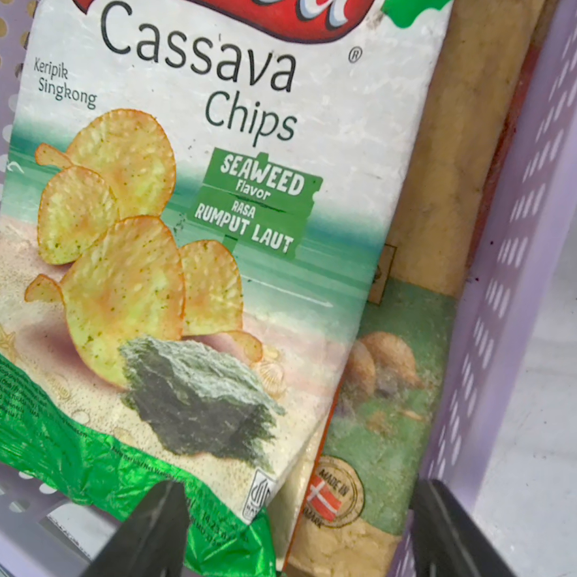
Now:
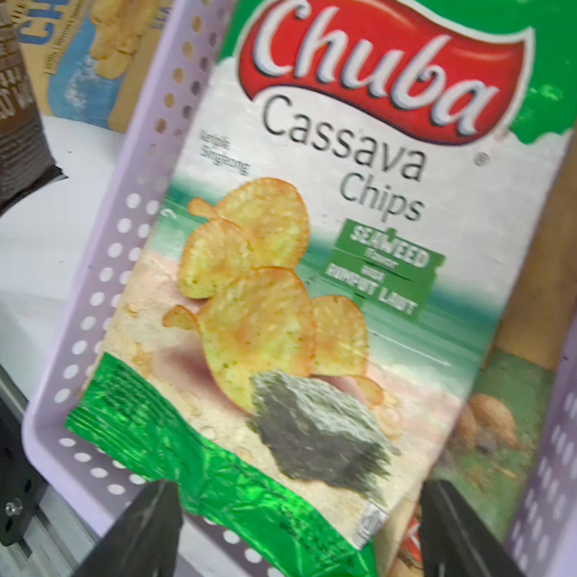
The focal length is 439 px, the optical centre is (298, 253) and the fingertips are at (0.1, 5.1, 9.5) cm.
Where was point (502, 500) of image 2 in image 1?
[407, 445]
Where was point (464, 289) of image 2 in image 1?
[344, 214]
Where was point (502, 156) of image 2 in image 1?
[376, 47]
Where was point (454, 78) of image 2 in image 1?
out of view
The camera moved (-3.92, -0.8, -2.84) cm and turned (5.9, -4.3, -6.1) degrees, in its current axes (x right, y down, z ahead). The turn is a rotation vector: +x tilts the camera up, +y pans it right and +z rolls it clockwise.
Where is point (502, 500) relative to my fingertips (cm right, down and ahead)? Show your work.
In image 1: (407, 445)
Lens distortion: small
Corrected for the turn = (407, 445) rotated by (-5.9, 4.3, 6.1) degrees = (424, 520)
Disparity in x = 424 − 502 = -78 px
Pixels from centre = 424 − 298 = 126 px
Depth = (focal length × move right − pixels from centre × move ahead) ÷ disparity = (439 × (-3.92) − 126 × (-2.84)) ÷ (-78) = (-1720.88 − (-357.84)) ÷ (-78) = -1363.04 ÷ (-78) = 17.5 cm
Right of the camera ≈ 8.1 cm
Down from the camera ≈ 9.3 cm
Offset = (right, down, depth) − fingertips = (8.1, 9.3, 17.5) − (0.1, 5.1, 9.5) = (8.0, 4.2, 8.0) cm
Would closing now pinch that exact spot? no
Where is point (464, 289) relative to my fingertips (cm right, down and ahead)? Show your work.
In image 1: (344, 214)
Lens distortion: small
Corrected for the turn = (344, 214) rotated by (-5.9, 4.3, 6.1) degrees = (379, 266)
Disparity in x = 379 − 464 = -85 px
Pixels from centre = 379 − 298 = 81 px
Depth = (focal length × move right − pixels from centre × move ahead) ÷ disparity = (439 × (-3.92) − 81 × (-2.84)) ÷ (-85) = (-1720.88 − (-230.04)) ÷ (-85) = -1490.84 ÷ (-85) = 17.5 cm
Right of the camera = (x − centre x) × depth ÷ focal length = (464 − 298) × 17.5 ÷ 439 = 6.6 cm
Down from the camera = (y − centre y) × depth ÷ focal length = (289 − 253) × 17.5 ÷ 439 = 1.4 cm
Offset = (right, down, depth) − fingertips = (6.6, 1.4, 17.5) − (0.1, 5.1, 9.5) = (6.5, -3.7, 8.0) cm
Would closing now pinch that exact spot? no
